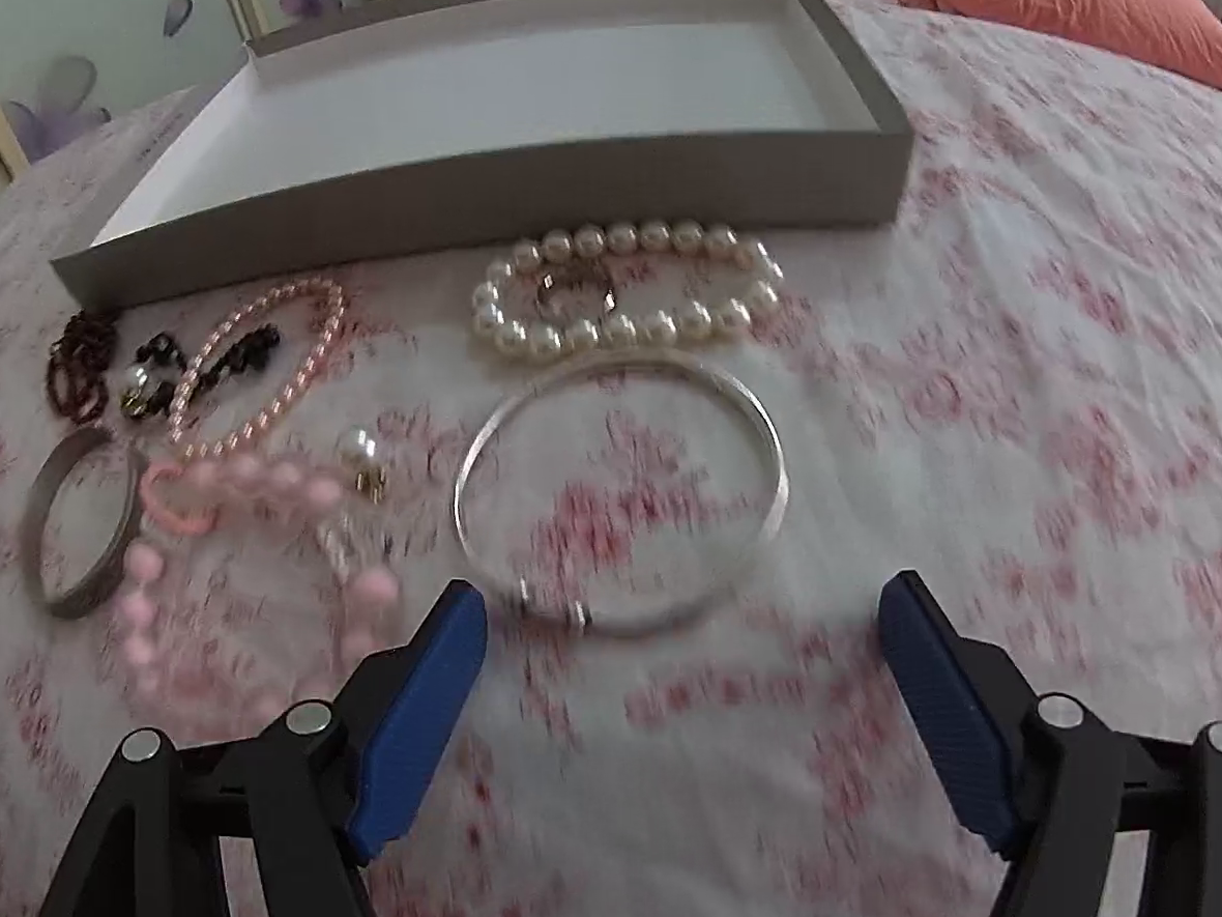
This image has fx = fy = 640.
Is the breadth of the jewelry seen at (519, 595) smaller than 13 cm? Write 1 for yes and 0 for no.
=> 1
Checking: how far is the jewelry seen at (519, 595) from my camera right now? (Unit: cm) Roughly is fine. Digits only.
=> 12
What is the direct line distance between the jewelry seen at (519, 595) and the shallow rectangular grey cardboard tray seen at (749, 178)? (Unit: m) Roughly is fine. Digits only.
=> 0.12
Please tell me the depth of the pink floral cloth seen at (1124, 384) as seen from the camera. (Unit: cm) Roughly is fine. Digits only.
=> 15
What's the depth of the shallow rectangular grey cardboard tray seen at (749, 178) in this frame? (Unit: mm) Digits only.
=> 167
